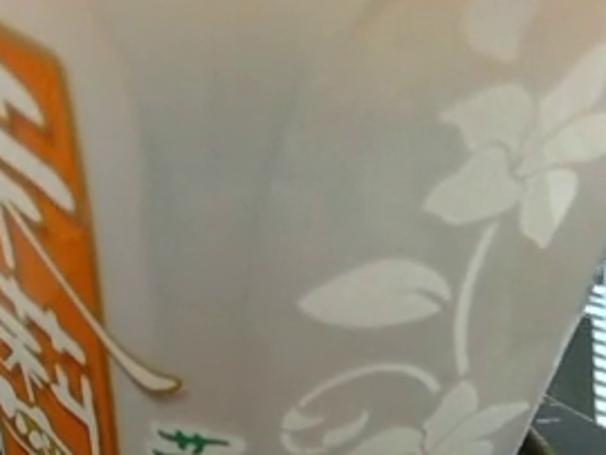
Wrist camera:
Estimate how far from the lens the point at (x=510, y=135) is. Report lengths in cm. 5.5 centimeters
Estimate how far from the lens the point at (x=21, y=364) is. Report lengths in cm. 7.2 centimeters
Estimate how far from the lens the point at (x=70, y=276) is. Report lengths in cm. 6.1 centimeters
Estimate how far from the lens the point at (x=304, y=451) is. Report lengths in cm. 6.8 centimeters
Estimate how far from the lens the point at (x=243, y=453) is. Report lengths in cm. 6.8 centimeters
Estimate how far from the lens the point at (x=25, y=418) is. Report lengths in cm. 7.7 centimeters
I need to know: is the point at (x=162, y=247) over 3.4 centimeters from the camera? yes
